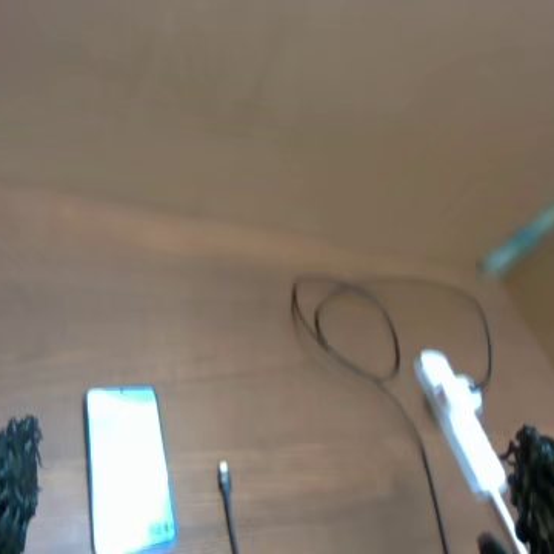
Prompt: How far do the arm's fingertips sit from the phone at (128, 465)?
Response: 44.4cm.

